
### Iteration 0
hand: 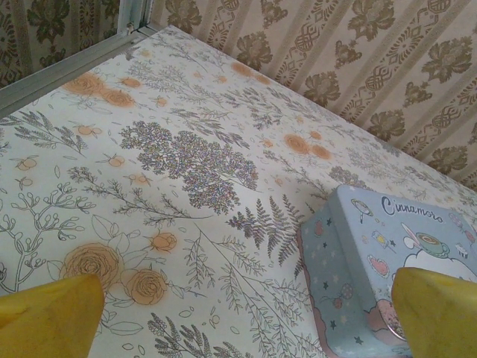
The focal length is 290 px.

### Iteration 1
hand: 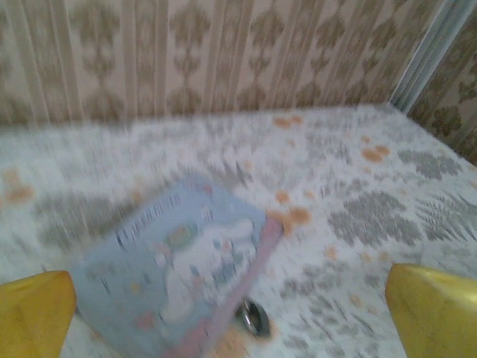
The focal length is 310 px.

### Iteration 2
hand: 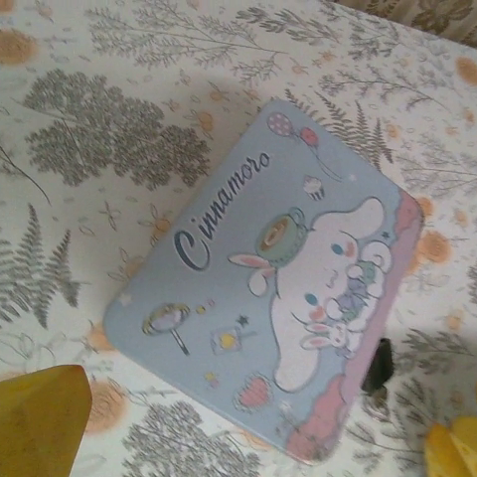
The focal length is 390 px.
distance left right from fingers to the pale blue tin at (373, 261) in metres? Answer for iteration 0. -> right by 0.097 m
